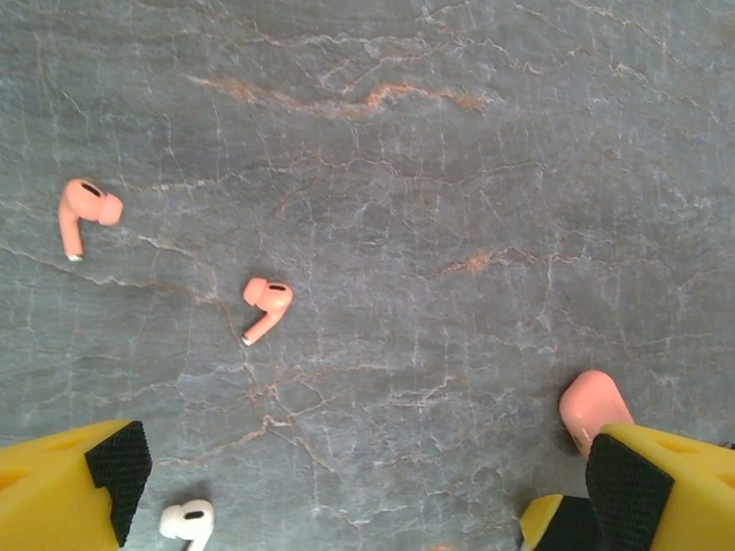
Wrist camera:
Determine whether the spot at pixel <142, 117> is positioned farther from the camera than the spot at pixel <503, 194>.
a) No
b) Yes
a)
Which one is closer up, the tabletop at <459, 172> or the spot at pixel <222, 180>?
a) the spot at pixel <222, 180>
b) the tabletop at <459, 172>
a)
Is the spot at pixel <617, 451> less than 0.055m out from the lens?
a) Yes
b) No
b)
how far away is the spot at pixel <347, 46> from the camera in this shot
a) 0.246m
b) 0.128m
a)
Say the depth of the spot at pixel <493, 397>.
a) 0.183m
b) 0.278m
b)
